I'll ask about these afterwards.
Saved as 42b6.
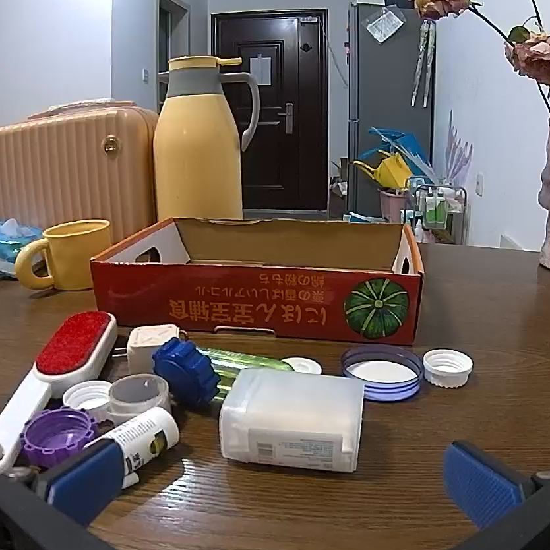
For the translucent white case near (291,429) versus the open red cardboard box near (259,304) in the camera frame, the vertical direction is down.
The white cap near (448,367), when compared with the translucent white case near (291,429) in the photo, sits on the right.
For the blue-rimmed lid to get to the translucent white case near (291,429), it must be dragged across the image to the left.
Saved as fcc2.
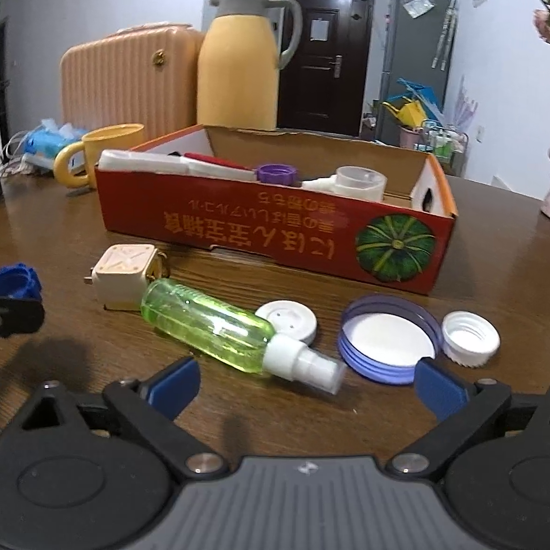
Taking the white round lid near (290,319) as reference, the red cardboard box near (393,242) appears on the right side in the photo.
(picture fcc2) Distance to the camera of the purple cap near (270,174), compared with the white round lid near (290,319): farther.
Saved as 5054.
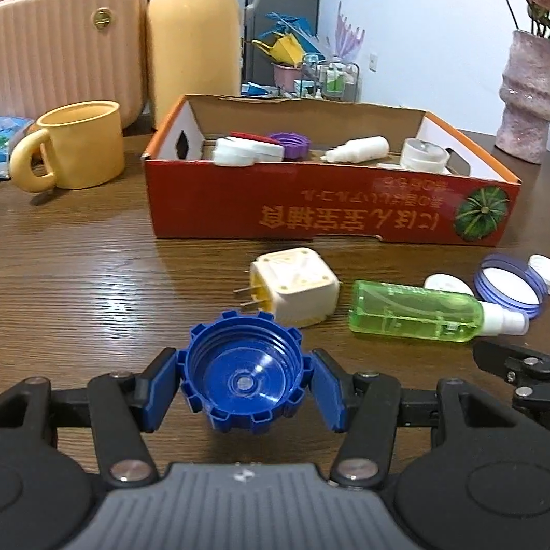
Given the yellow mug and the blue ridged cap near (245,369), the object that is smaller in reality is the blue ridged cap.
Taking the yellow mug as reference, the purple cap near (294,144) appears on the right side in the photo.
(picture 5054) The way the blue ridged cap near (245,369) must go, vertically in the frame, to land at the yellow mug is up.
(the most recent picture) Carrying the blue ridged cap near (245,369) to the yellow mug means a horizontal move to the left in the frame.
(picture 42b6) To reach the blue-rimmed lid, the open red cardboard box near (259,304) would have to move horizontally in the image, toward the right.
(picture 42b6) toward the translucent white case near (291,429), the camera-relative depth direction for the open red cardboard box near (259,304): closer
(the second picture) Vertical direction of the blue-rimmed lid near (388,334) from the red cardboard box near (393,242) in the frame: down
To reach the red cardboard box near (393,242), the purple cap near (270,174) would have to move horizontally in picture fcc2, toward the right.
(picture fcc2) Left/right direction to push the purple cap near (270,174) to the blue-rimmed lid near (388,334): right.
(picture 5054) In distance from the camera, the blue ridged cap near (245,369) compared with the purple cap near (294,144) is closer.
